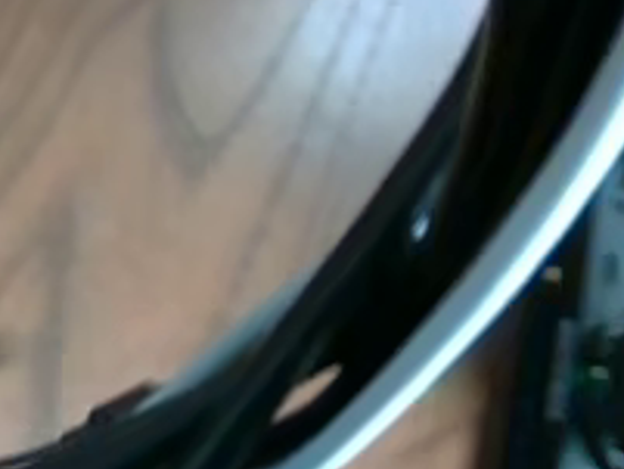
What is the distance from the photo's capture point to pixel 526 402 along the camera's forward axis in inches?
15.79

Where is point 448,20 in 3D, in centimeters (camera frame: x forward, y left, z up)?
(45.9, -5.6, 9.2)

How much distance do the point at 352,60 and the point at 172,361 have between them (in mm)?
157

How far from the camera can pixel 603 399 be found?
0.389 metres

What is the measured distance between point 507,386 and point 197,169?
16.7 cm

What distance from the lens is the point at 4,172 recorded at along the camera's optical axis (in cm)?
26.4

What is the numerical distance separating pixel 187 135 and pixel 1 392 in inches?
4.36

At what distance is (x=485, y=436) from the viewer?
1.310ft

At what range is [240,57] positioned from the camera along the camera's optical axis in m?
0.349

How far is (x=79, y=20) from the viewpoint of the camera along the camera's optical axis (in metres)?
0.298

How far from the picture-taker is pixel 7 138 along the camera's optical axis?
0.268 metres

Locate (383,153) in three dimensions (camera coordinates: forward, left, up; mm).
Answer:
(398, -25, 30)

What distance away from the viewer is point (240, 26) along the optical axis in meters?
0.354

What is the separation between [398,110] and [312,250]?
0.088 meters

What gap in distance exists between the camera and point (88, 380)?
0.880 feet

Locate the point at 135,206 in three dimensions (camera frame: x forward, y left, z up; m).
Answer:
(0.297, 0.053, 0.008)
